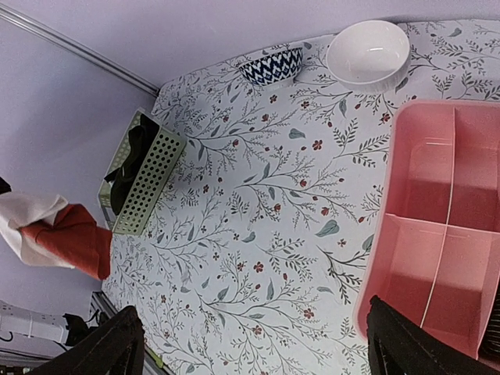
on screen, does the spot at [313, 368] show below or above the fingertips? below
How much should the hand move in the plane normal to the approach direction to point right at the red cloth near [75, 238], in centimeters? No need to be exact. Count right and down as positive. -25, 12
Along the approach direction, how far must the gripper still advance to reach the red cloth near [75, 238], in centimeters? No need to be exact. 19
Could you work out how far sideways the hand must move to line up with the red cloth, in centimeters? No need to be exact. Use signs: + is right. -25
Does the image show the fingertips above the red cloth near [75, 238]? no
